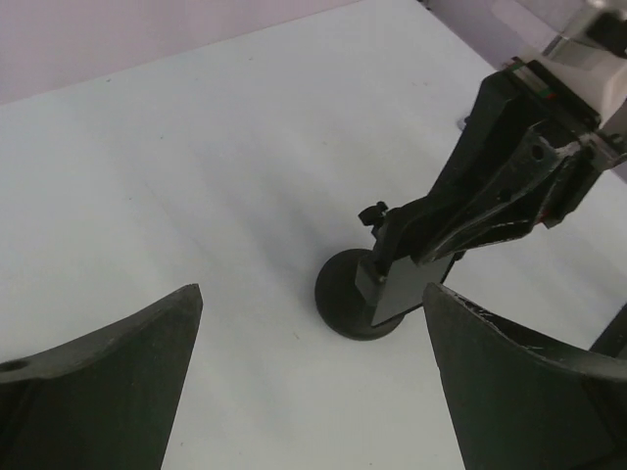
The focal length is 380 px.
The camera's distance to point (57, 127) comes out to nineteen inches.
The estimated depth of point (530, 350) from the camera is three inches.
The 3D distance between point (520, 83) and point (442, 225) comes to four inches.
From where the picture was taken, point (32, 112) is about twenty inches away.
